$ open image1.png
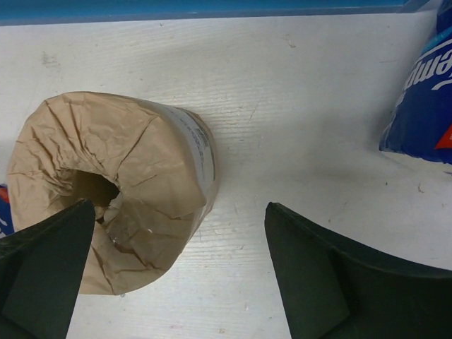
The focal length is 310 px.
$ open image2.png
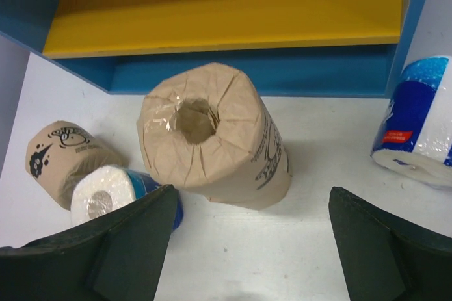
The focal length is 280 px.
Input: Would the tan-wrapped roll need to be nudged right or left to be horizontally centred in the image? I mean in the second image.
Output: right
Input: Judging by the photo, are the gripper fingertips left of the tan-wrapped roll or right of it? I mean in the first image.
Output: right
